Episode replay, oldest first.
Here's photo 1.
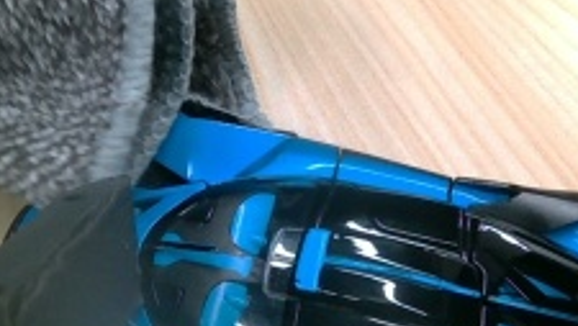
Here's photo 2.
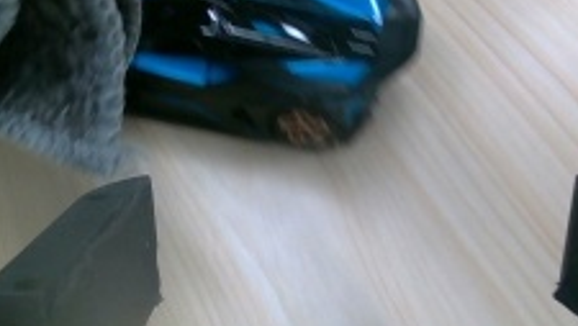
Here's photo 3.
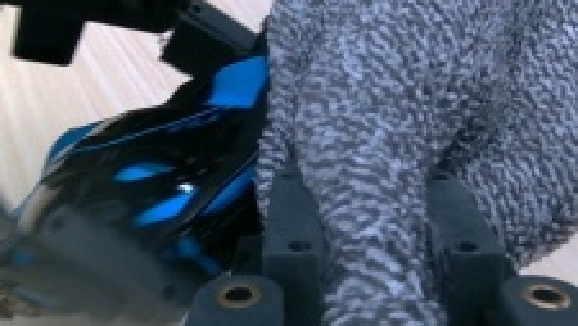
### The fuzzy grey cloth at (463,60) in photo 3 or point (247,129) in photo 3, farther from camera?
Point (247,129) in photo 3

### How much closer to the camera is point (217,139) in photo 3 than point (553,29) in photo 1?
35 mm

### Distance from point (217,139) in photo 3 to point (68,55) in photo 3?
67 mm

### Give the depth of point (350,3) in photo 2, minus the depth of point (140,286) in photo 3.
79 mm

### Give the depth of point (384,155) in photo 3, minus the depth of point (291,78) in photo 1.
-75 mm

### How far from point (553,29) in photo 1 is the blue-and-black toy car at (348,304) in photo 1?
138 mm

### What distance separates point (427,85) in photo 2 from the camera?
213 mm

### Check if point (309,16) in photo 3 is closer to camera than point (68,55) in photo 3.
Yes

